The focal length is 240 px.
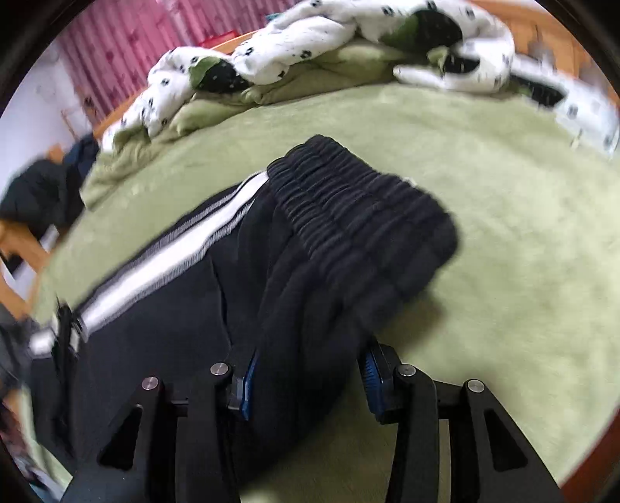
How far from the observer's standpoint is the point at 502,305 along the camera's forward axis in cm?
11.4

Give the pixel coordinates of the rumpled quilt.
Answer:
(295, 50)

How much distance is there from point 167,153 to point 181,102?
168mm

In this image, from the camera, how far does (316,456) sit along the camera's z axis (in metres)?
0.094

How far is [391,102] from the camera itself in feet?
1.127

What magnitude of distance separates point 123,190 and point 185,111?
291mm

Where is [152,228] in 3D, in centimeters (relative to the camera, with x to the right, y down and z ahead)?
(-23.7, -5.2, 29.1)

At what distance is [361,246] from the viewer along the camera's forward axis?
10.4cm

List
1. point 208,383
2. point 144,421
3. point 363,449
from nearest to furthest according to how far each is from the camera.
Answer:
point 144,421, point 208,383, point 363,449

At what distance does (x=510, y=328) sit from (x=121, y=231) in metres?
0.531

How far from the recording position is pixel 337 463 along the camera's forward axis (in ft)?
0.297

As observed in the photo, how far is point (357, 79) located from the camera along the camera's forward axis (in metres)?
0.451

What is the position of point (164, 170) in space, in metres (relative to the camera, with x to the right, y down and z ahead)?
(-0.346, -0.216, 0.444)

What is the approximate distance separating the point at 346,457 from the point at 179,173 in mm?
484

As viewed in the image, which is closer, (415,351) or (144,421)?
(144,421)

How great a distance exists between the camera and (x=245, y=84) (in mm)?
475

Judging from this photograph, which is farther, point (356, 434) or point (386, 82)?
point (386, 82)

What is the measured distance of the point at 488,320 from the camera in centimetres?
11.3
